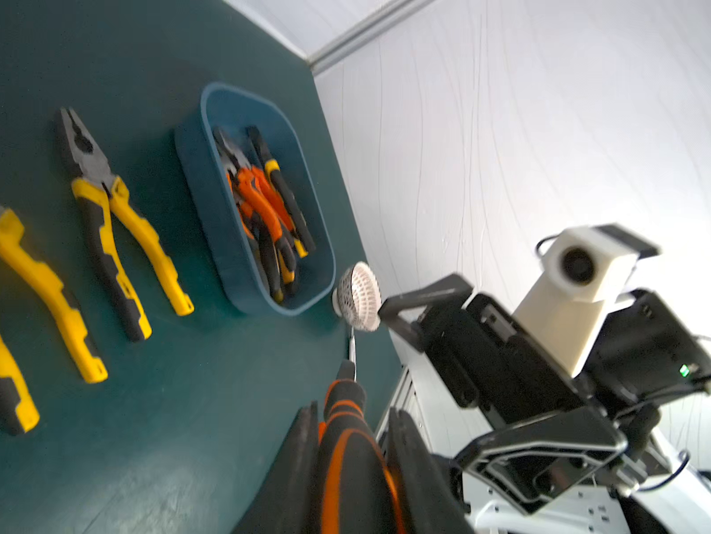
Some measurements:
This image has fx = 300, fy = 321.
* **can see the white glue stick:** No
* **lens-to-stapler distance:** Not in the image
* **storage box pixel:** (201, 203)
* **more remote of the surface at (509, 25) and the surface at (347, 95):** The surface at (347, 95)
